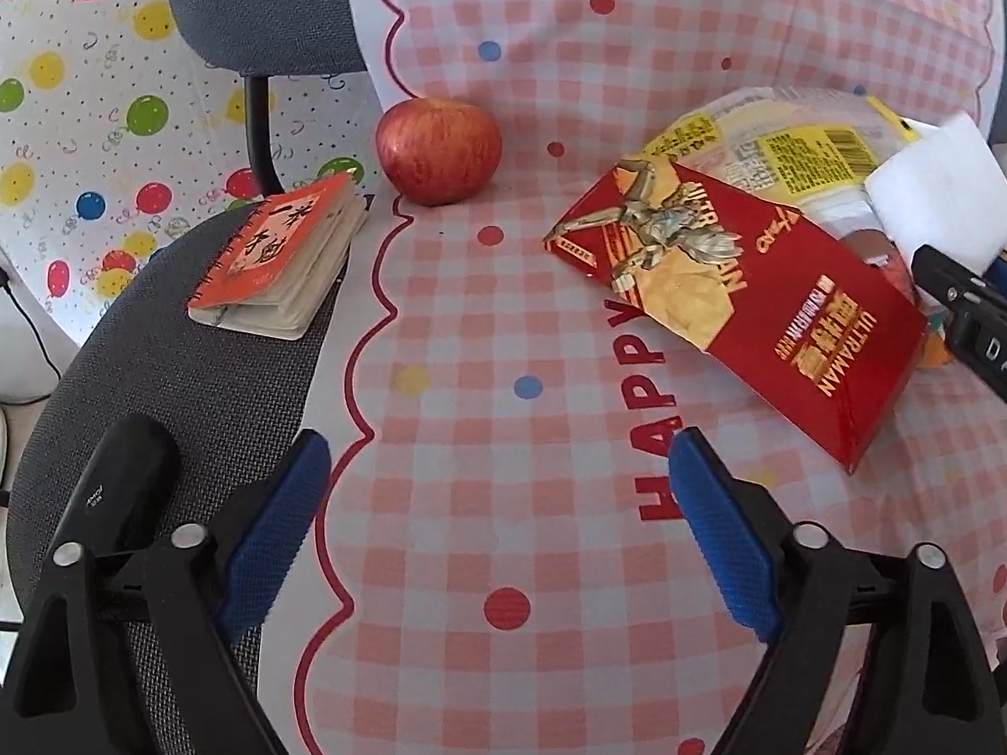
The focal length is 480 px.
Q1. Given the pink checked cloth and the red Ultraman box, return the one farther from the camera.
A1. The pink checked cloth.

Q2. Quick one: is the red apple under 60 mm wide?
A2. Nope.

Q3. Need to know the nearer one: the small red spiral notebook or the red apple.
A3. The small red spiral notebook.

